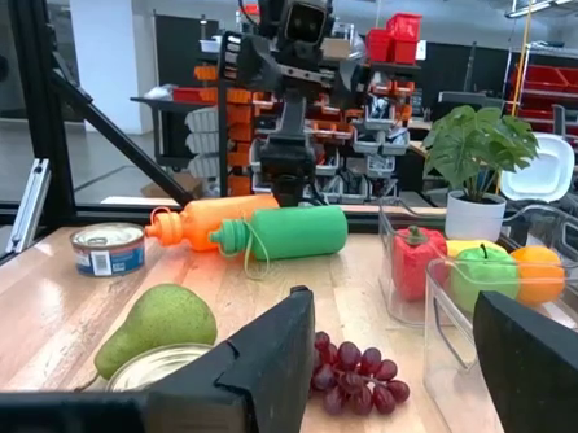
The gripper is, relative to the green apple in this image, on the left.
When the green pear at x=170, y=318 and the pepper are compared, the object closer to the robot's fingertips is the green pear.
